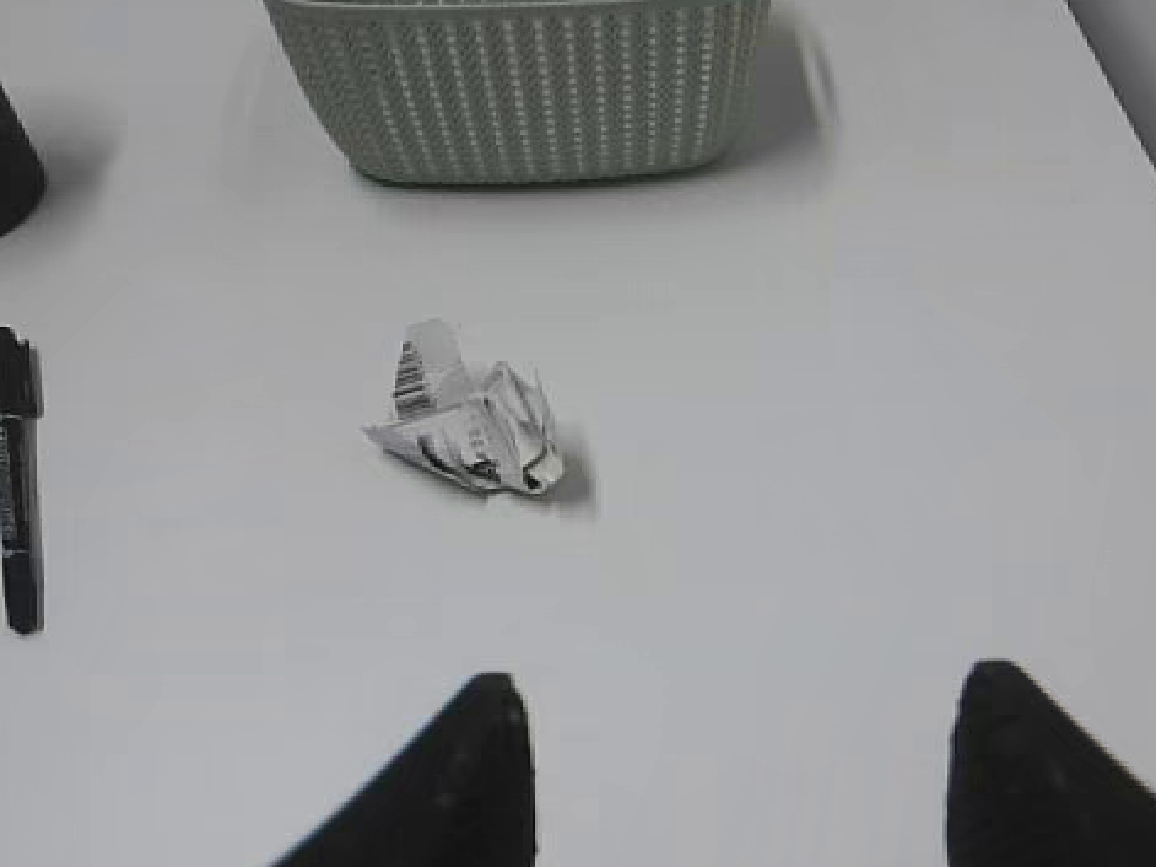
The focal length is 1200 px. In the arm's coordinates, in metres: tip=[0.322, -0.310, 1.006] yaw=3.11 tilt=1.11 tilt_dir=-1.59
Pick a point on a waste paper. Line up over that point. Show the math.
Waste paper: pixel (470, 426)
Where the gripper would land: below the image
Error right in the image: about -0.098 m
Error up in the image: about 0.237 m
Image right, in the arm's axes = (cos(yaw), sin(yaw)) = (cos(3.11), sin(3.11)) = (-1.000, 0.032)
Image up, in the arm's axes = (-sin(yaw), cos(yaw)) = (-0.032, -1.000)
Move = error right * image right + error up * image up = -0.098 * (-1.000, 0.032) + 0.237 * (-0.032, -1.000) = (0.090, -0.240) m
Goal = tip + move = (0.322, -0.310) + (0.090, -0.240) = (0.412, -0.550) m
Length of the move = sqrt(0.090^2 + (-0.240)^2) = 0.256 m
Already lined up (within 0.02 m)? 0.256 >= 0.02, so no
